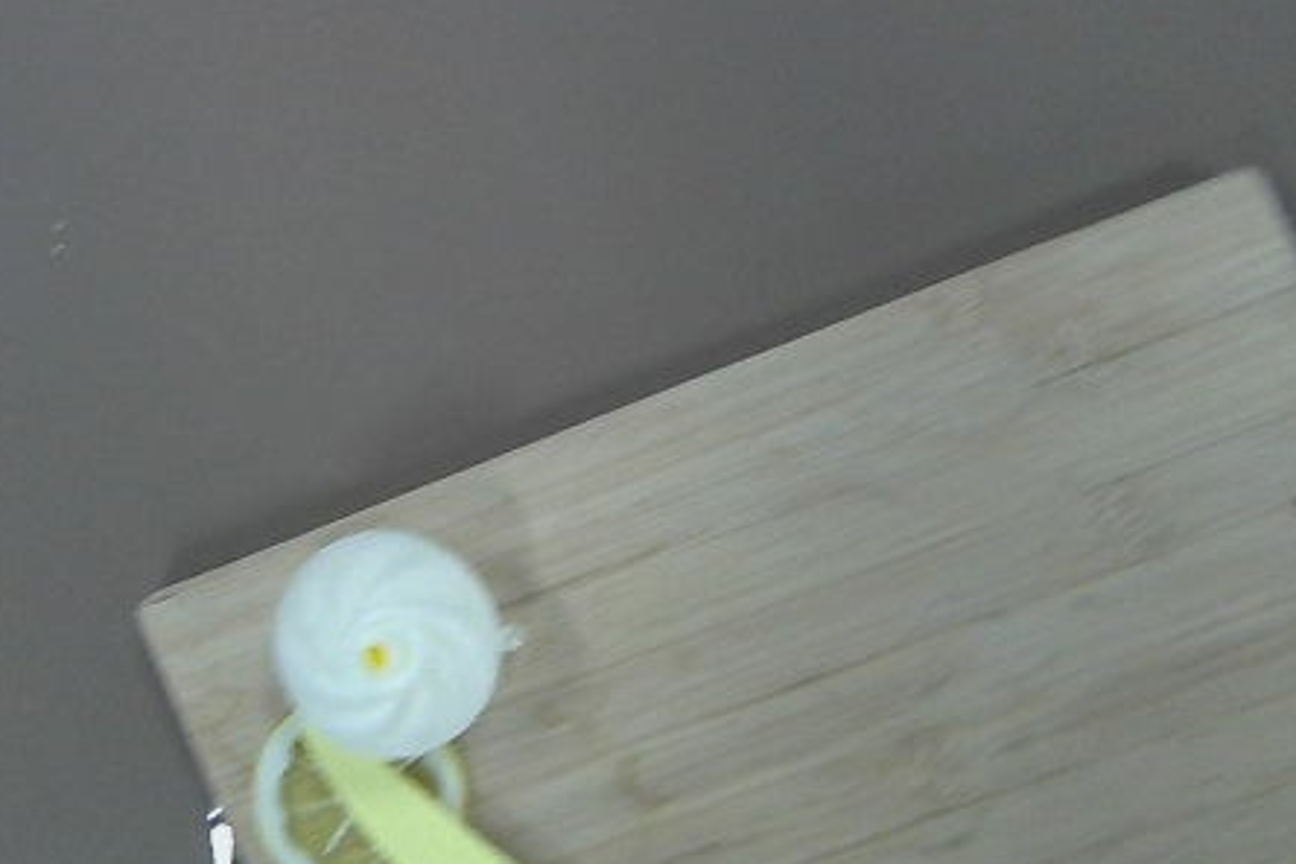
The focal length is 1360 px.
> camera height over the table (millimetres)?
about 389mm
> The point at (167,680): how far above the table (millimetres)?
about 16mm
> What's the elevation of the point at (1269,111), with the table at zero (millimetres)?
about 0mm
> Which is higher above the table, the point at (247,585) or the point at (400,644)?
the point at (400,644)
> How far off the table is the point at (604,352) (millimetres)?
about 0mm
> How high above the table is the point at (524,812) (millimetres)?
about 15mm
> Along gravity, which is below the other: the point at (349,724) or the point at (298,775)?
the point at (298,775)
